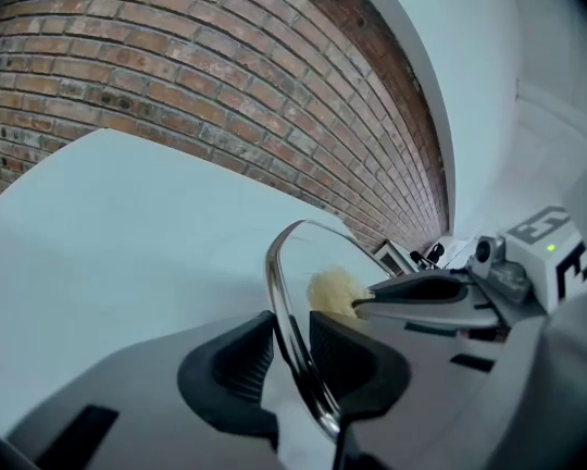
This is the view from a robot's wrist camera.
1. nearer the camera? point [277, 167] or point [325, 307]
point [325, 307]
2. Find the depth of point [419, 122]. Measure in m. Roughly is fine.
0.62
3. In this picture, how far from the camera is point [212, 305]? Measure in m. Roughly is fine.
0.14
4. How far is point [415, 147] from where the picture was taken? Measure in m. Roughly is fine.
0.73
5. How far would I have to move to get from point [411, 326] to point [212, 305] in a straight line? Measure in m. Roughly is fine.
0.16
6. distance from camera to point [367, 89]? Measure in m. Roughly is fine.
0.46
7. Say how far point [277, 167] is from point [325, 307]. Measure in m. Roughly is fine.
0.54
